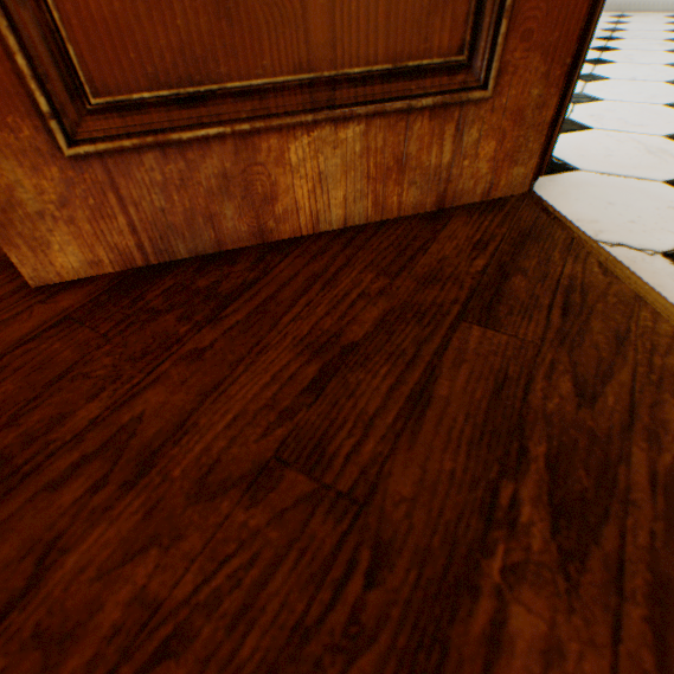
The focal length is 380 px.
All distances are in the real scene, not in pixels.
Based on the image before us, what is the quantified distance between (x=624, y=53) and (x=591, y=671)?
317cm

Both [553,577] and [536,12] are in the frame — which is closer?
[553,577]

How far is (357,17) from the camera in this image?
2.25ft

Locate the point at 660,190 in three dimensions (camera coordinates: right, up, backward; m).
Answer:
(0.87, 0.39, -1.04)

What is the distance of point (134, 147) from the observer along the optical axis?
0.71 metres

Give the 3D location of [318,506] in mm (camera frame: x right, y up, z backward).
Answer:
(-24, -211, -464)

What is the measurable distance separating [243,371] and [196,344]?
4.7 inches

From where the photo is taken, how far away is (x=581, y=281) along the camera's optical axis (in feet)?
2.53

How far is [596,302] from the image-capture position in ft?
2.37

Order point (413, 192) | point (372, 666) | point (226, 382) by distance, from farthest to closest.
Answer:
point (413, 192) → point (226, 382) → point (372, 666)

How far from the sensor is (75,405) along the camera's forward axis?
588 millimetres

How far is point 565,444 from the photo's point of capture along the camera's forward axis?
0.51 meters

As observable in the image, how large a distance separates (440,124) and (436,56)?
0.13 m

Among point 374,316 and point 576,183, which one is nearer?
point 374,316

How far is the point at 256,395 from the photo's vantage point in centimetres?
59

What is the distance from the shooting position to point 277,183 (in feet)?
2.75

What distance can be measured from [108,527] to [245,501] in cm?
17

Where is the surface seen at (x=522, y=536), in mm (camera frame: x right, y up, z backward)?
(214, -230, -433)

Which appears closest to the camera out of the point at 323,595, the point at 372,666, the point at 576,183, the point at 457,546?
the point at 372,666

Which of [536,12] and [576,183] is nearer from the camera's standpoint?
[536,12]

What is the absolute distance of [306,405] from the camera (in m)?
0.57

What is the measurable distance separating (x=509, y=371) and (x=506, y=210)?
1.86 ft

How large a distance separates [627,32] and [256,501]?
406 cm
